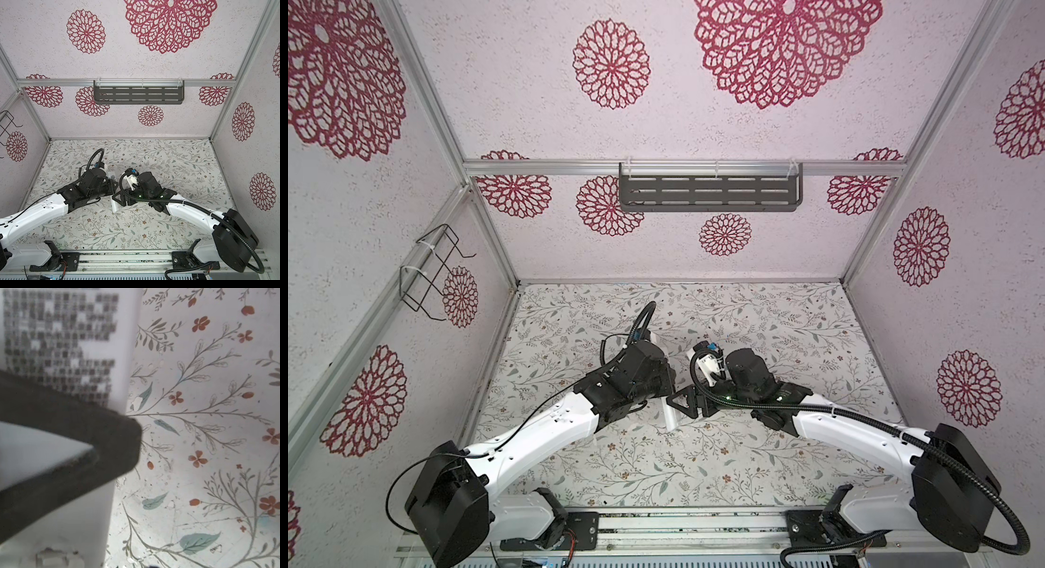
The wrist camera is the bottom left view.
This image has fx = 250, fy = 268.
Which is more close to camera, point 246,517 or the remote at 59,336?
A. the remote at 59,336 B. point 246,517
A
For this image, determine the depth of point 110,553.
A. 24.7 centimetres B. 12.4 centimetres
A
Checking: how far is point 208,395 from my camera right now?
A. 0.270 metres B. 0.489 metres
A
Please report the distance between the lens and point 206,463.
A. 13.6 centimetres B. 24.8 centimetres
B
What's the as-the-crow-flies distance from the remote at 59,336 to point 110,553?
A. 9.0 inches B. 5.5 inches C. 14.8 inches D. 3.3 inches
A
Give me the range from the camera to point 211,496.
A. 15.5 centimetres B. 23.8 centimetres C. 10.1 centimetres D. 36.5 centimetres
B
